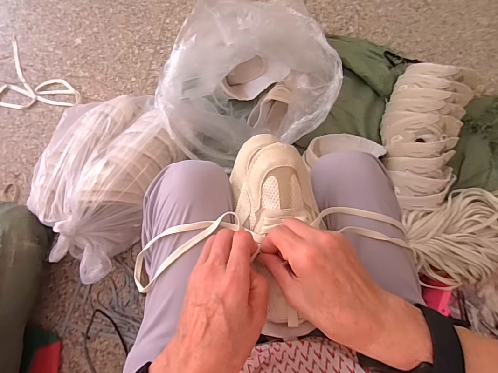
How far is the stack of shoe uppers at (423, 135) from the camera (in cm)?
77.3
